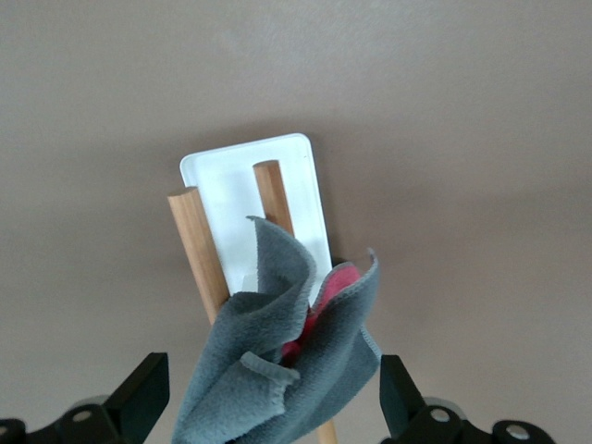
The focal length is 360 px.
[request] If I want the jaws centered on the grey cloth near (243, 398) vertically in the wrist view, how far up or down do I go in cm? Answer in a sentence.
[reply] That's 1.3 cm down, gripper frame.
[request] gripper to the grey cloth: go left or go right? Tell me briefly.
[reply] left
